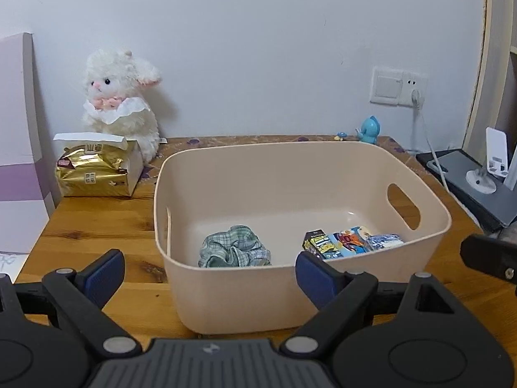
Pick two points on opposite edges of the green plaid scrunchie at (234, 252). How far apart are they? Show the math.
Physical size ~ 7.7 cm
Edges: (201, 246), (263, 246)
Size in the image = 263 - 201 = 62 px
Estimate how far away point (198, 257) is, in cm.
38.9
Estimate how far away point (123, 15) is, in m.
0.565
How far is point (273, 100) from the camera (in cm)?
67.5
